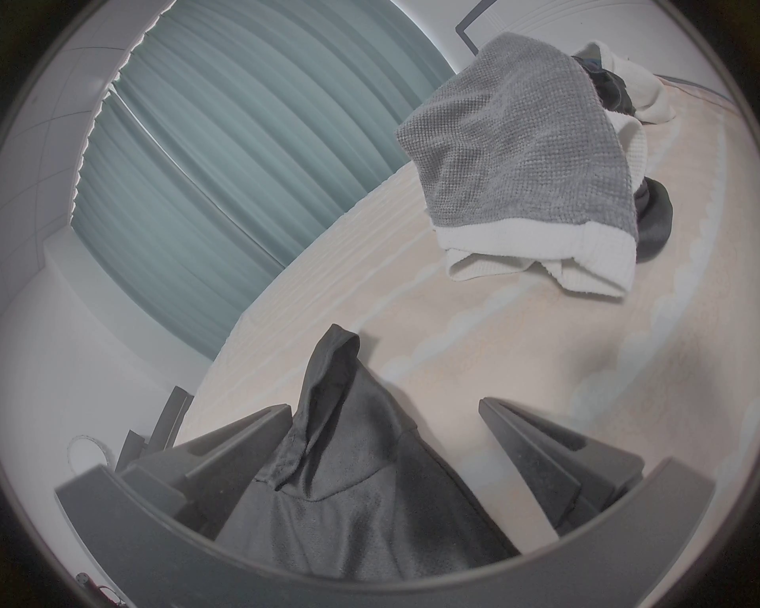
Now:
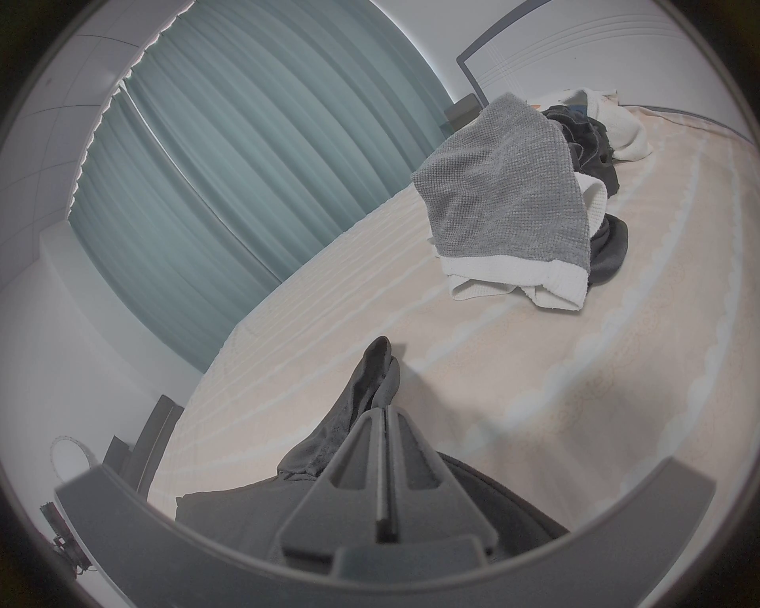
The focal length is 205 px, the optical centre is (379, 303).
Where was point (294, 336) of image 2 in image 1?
[286, 325]
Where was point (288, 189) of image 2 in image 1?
[287, 173]
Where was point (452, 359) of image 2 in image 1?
[445, 361]
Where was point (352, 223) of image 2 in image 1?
[353, 203]
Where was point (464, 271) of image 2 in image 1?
[465, 244]
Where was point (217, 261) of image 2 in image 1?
[221, 251]
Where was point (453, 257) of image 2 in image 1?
[451, 227]
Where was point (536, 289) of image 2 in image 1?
[563, 264]
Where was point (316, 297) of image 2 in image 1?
[311, 282]
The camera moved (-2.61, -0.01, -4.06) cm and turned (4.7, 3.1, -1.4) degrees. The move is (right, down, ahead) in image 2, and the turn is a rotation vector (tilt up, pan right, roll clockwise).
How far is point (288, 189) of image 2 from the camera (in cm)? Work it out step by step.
Same point in image 1: (287, 173)
Lens distortion: too large to triangulate
Estimated depth ≈ 112.7 cm
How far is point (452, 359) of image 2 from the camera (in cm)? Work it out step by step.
Same point in image 1: (445, 361)
Lens distortion: small
Without the rotation = (445, 361) rotated by (-4.7, -3.1, 1.4) degrees = (433, 380)
Disparity in y = 380 − 359 = 21 px
Pixels from centre = 380 − 303 = 77 px
Depth = (focal length × move down − pixels from centre × move ahead) / disparity = (205 × (-0.01) − 77 × (-4.06)) / 21 = (-2.05 − (-312.62)) / 21 = 310.57 / 21 = 14.8 cm
